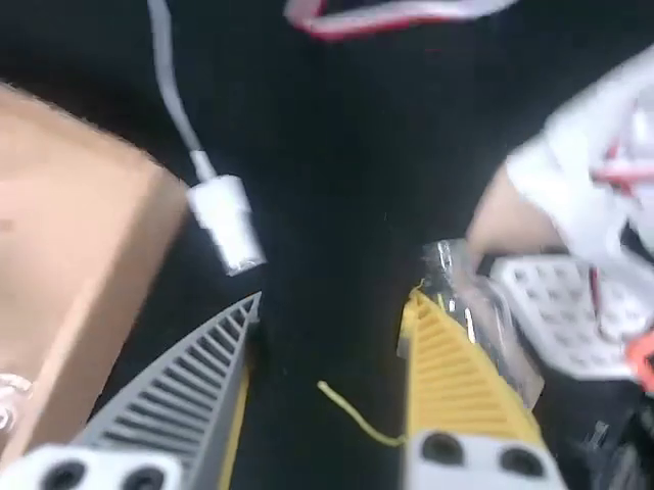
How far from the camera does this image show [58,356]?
0.598 feet

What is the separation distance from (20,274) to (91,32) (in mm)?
136

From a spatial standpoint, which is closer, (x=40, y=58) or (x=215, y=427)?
(x=215, y=427)

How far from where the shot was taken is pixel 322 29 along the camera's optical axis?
0.822 feet

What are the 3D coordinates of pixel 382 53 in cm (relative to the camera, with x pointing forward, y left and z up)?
(24.7, -3.6, 9.9)

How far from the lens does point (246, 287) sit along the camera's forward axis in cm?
23.0

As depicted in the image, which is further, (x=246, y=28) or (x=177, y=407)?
(x=246, y=28)

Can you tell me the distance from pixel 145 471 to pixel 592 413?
0.728ft

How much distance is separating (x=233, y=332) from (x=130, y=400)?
1.25 inches

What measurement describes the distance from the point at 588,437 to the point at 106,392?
0.756ft

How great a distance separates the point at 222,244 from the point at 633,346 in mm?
196

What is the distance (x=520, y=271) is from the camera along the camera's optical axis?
217 mm

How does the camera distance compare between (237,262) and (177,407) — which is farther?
(237,262)

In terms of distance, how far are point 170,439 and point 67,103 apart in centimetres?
22.7

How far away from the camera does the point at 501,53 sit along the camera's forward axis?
244 millimetres

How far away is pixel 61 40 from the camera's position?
10.13 inches

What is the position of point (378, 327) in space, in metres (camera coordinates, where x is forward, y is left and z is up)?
(0.225, -0.031, -0.043)

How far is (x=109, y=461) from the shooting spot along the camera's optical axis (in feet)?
0.23

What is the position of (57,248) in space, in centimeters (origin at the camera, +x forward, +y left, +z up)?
(24.0, 13.2, -0.5)

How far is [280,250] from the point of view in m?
0.23

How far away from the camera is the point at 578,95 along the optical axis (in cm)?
23.8
